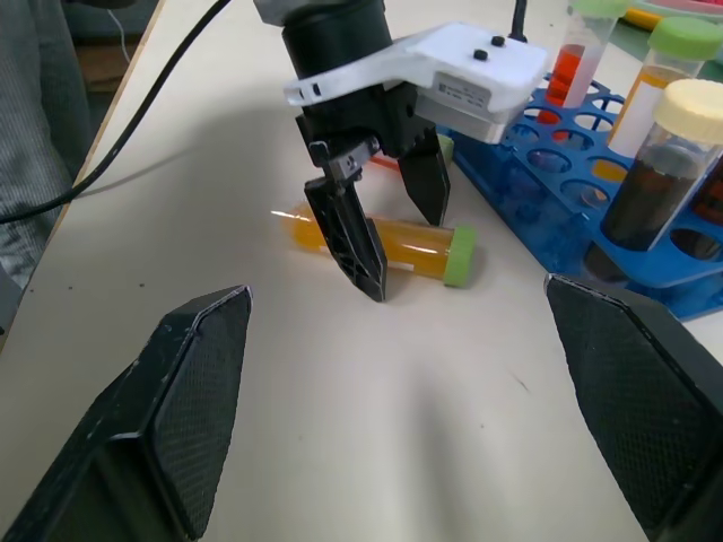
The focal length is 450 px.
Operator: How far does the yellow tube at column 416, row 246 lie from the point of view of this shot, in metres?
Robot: 0.247 m
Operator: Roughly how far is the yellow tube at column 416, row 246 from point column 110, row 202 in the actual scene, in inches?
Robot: 7.7 in
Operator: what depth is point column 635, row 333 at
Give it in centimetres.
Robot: 7.0 cm
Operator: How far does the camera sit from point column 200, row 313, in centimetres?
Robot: 7.6 cm
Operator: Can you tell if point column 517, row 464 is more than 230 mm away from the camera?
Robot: no
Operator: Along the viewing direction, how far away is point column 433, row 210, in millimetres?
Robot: 280 mm
